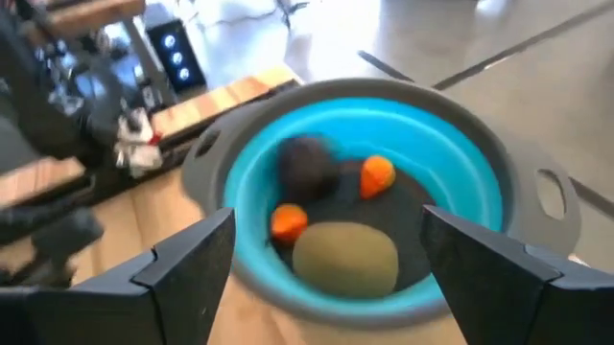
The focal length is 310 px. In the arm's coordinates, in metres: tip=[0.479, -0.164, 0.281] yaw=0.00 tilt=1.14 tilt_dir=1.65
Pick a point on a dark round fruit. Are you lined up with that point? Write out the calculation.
Dark round fruit: pixel (307, 163)
Where the gripper would land if lowered vertically: (347, 298)
Offset right in the image ~ -0.023 m
Offset up in the image ~ 0.119 m
Image right, in the arm's axes = (cos(yaw), sin(yaw)) = (cos(0.00), sin(0.00)) = (1.000, 0.000)
Image up, in the arm's axes = (-sin(yaw), cos(yaw)) = (0.000, 1.000)
Move = offset right * image right + offset up * image up = -0.023 * (1.000, 0.000) + 0.119 * (0.000, 1.000) = (-0.023, 0.119) m
Target = tip + move = (0.479, -0.164) + (-0.023, 0.119) = (0.456, -0.045) m
Distance to move = sqrt((-0.023)**2 + 0.119**2) = 0.121 m
Lined up (within 0.02 m)? 0.121 >= 0.02, so no
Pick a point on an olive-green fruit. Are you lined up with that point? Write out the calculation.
Olive-green fruit: pixel (345, 257)
Where the gripper would land if lowered vertically: (347, 298)
Offset right in the image ~ 0.000 m
Offset up in the image ~ 0.035 m
Image right, in the arm's axes = (cos(yaw), sin(yaw)) = (cos(0.00), sin(0.00)) = (1.000, 0.000)
Image up, in the arm's axes = (-sin(yaw), cos(yaw)) = (0.000, 1.000)
Move = offset right * image right + offset up * image up = 0.000 * (1.000, 0.000) + 0.035 * (0.000, 1.000) = (0.000, 0.035) m
Target = tip + move = (0.479, -0.164) + (0.000, 0.035) = (0.479, -0.129) m
Distance to move = sqrt(0.000**2 + 0.035**2) = 0.035 m
Lined up (within 0.02 m)? 0.035 >= 0.02, so no
